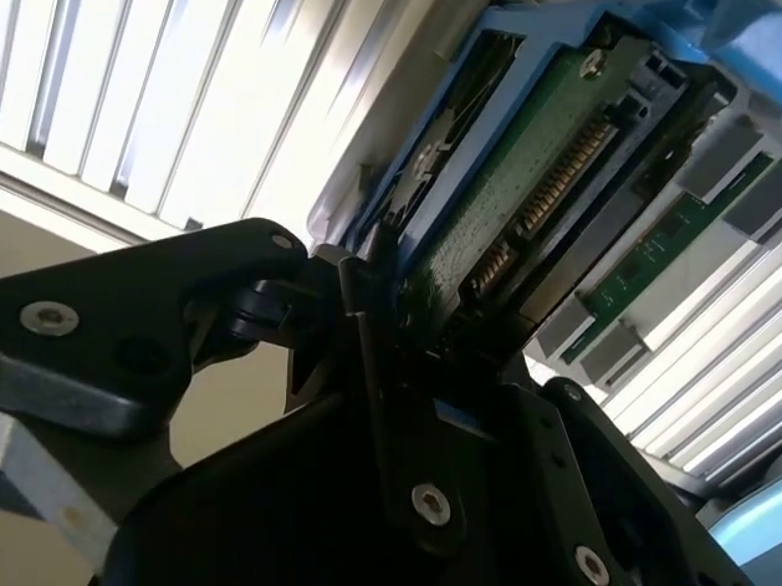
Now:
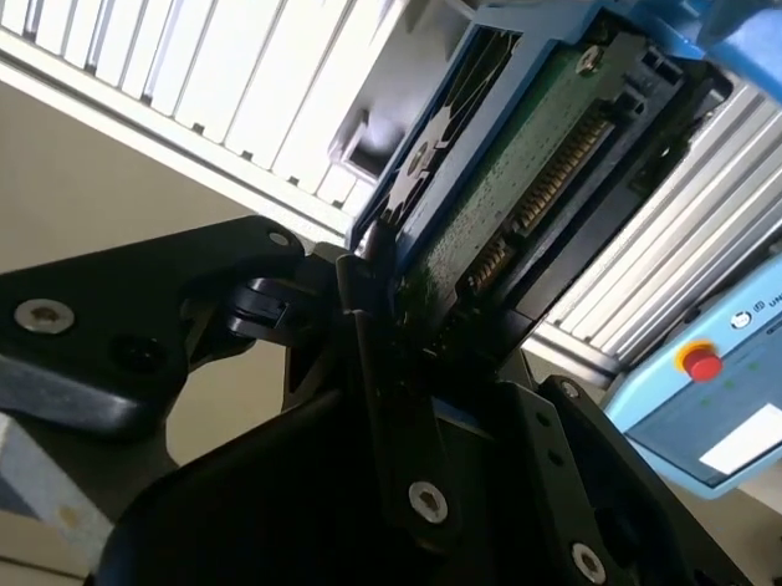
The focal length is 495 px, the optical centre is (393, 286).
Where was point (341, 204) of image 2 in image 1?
hidden
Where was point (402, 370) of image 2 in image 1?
on the gripper
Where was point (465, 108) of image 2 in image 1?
moved
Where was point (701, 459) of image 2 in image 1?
out of view
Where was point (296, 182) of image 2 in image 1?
hidden
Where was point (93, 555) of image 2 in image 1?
on the gripper
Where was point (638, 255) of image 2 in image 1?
[743, 358]
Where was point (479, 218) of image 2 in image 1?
moved
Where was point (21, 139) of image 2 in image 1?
out of view
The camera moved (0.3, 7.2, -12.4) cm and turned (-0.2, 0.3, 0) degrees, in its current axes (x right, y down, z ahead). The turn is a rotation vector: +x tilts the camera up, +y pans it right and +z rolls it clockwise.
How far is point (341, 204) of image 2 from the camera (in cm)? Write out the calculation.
Match in image 1: hidden, so can't triangulate
Depth ~ 41.7 cm
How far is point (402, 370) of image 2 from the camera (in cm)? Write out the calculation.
Match in image 1: it moves with the camera, so can't triangulate
Depth ~ 9.2 cm
